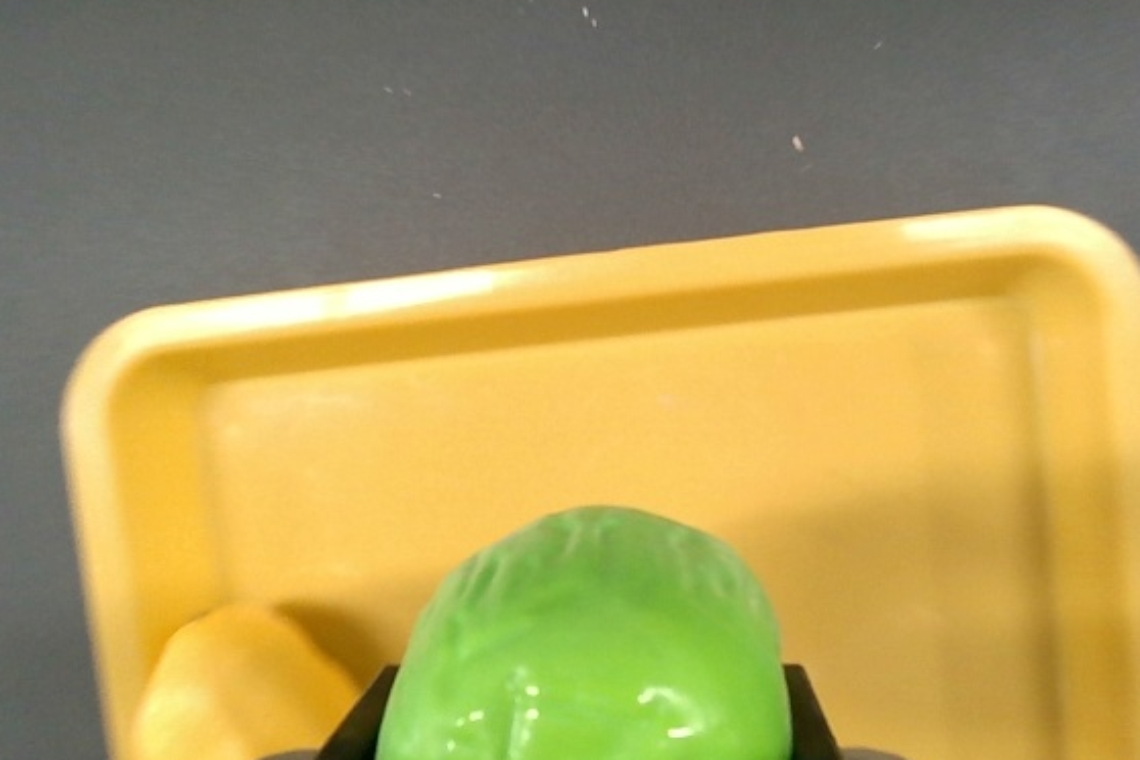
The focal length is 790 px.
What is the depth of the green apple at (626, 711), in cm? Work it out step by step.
Actual size ≈ 6.3 cm
Endpoints: (385, 711), (787, 711)
Size in the image = 787 − 385 = 402 px
Depth = focal length × actual size / size in the image = 790 × 6.3 / 402 = 12.4 cm
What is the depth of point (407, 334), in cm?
26.0
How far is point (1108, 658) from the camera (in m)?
0.247
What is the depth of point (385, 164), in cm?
26.7
